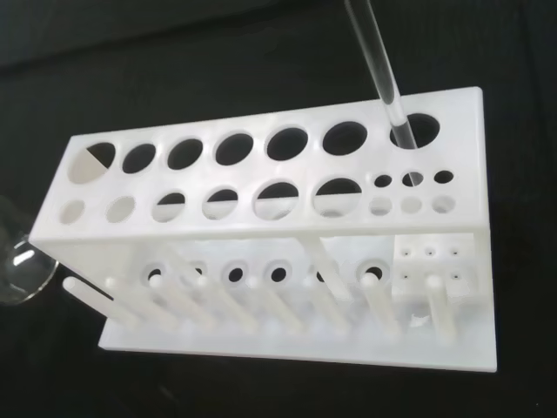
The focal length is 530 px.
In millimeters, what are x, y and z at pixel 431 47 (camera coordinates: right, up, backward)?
(105, 114, -376)

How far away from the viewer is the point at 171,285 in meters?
0.27

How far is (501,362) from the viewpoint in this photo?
25.6 centimetres

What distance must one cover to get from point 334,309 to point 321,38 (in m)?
0.24

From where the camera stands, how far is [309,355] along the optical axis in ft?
0.93

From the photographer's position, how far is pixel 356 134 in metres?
0.36

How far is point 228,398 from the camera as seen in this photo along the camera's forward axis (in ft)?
0.96

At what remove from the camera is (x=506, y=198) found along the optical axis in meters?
0.30

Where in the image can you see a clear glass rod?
(385, 82)

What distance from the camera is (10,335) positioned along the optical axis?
368 millimetres

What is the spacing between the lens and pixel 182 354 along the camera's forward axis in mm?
316

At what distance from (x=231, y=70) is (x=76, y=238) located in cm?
21.9

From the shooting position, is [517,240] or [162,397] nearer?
[517,240]

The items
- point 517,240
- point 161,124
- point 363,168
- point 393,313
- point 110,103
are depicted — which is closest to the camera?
point 363,168

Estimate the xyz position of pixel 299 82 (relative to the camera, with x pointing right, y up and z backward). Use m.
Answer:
(0.014, 0.096, -0.402)

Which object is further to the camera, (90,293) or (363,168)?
(90,293)

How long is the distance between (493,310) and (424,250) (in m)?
0.04
